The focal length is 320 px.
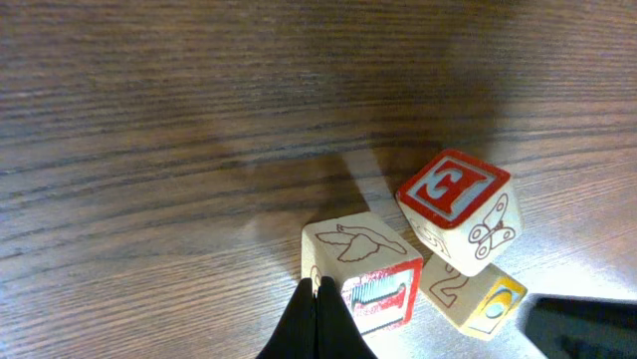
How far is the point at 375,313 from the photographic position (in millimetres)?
102

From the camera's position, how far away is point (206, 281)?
0.108 m

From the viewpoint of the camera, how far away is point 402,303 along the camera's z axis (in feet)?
0.349

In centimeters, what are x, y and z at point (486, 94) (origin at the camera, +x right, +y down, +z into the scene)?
(6.7, -3.5, 12.9)

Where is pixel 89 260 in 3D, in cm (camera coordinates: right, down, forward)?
(-6.5, 2.3, 9.0)

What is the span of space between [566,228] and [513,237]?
120 mm

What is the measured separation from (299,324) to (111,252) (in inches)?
2.42

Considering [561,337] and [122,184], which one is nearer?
[122,184]

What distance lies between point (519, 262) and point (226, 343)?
173mm

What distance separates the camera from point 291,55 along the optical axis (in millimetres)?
91

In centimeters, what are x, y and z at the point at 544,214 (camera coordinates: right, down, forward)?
(13.1, 2.0, 18.6)

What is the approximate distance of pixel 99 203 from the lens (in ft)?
0.280

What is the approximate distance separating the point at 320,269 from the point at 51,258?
7.5 centimetres

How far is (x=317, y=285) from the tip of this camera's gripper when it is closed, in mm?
9

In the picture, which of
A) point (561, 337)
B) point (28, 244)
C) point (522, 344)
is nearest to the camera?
point (28, 244)

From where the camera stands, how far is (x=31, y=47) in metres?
0.068

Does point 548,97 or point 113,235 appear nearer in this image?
point 113,235

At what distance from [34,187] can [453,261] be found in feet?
0.417

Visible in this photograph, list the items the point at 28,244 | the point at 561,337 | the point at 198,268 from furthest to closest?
the point at 561,337 → the point at 198,268 → the point at 28,244

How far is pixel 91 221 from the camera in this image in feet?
0.283

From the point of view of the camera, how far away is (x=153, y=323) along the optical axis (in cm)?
10.6

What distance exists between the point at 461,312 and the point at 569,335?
0.043 m

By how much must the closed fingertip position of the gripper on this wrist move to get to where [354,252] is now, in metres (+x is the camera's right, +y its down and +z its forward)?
(0.012, -0.011, 0.007)

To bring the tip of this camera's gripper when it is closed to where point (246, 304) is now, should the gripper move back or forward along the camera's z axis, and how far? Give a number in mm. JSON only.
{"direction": "forward", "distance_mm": 24}

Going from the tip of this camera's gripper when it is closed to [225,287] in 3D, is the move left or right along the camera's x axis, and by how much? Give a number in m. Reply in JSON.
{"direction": "left", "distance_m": 0.032}

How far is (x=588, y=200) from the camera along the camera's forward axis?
0.660 ft
